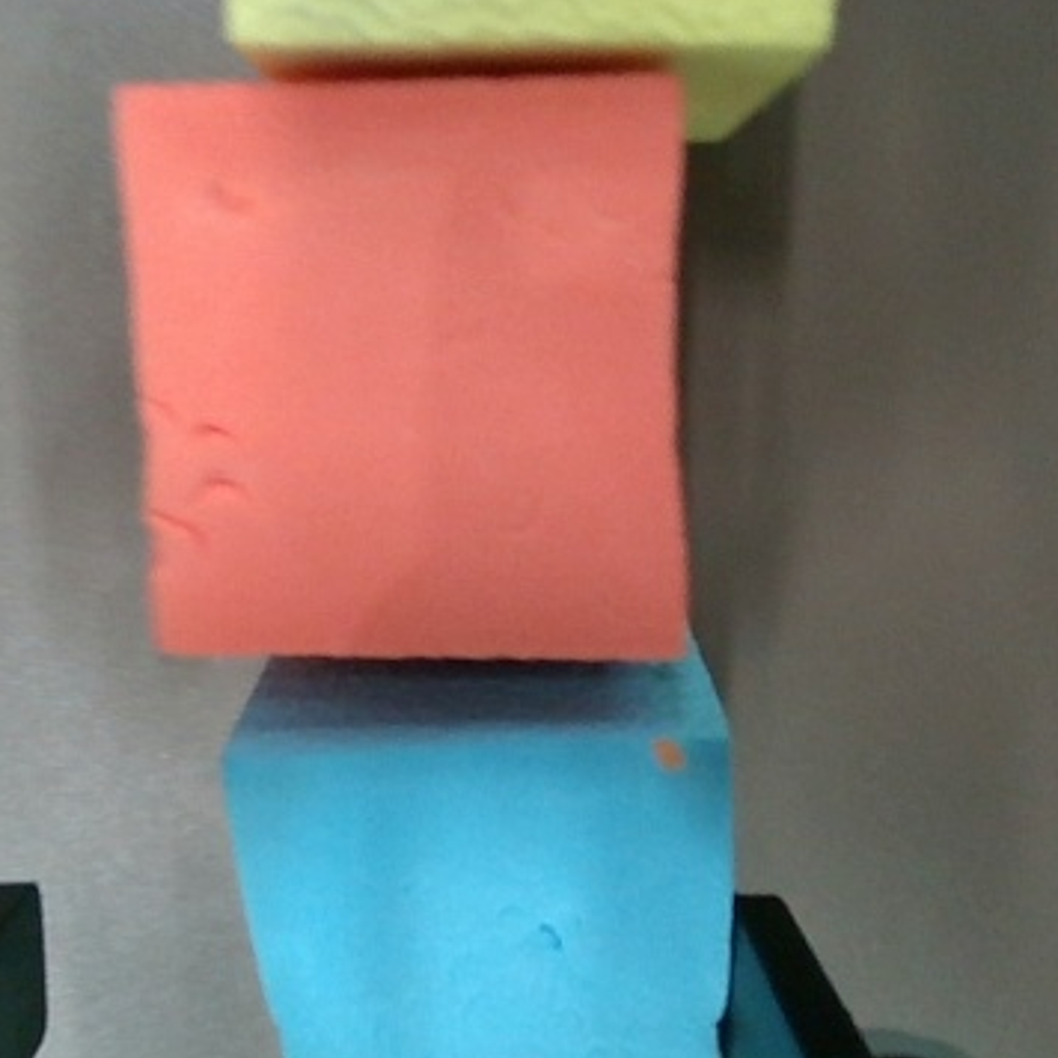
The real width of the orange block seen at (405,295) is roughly 0.057 metres.
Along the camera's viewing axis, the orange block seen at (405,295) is 0.120 metres out.
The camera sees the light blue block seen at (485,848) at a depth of 0.135 metres.
